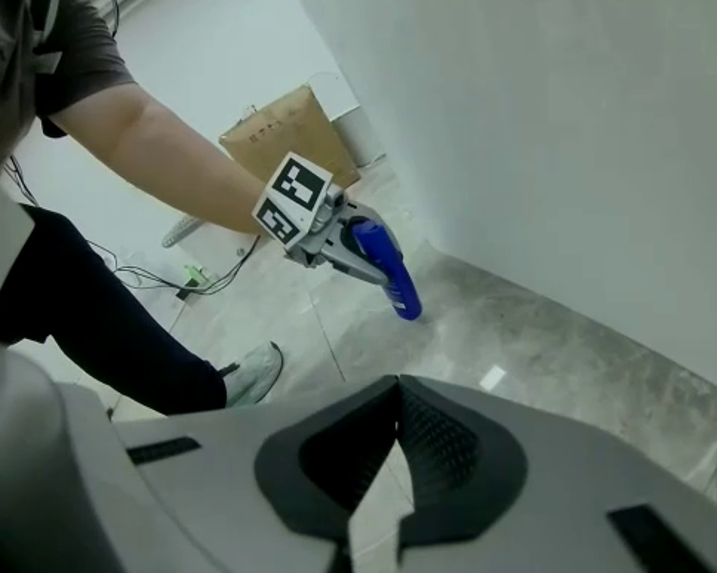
- Range to the bottle located at x=399, y=285? (Unit: cm) Format: JSON
- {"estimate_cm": 33.2}
- what depth is the surface at x=600, y=319 at
(Unit: cm) Format: JSON
- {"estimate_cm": 20.0}
- How far into the scene is the surface at x=538, y=394, counting from the camera? (Unit: cm) Format: JSON
- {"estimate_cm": 21.4}
- Which is nearest the camera out of the surface at x=485, y=184 and the surface at x=249, y=196? Format: JSON
- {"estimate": "surface at x=485, y=184"}
- Tell me which of the surface at x=458, y=327 and the surface at x=477, y=359 is more distant from the lens. Format: JSON
- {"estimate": "surface at x=458, y=327"}
- Report the depth value at the surface at x=430, y=323. (Unit: cm) Format: JSON
- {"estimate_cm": 38.0}
- Between the surface at x=249, y=196 and the bottle located at x=399, y=285, how far is it? (Unit: cm) Format: JSON
- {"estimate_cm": 27.9}
- Find the distance between the surface at x=430, y=323 and the surface at x=458, y=327. (Unit: cm) Format: JSON
- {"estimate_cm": 5.3}
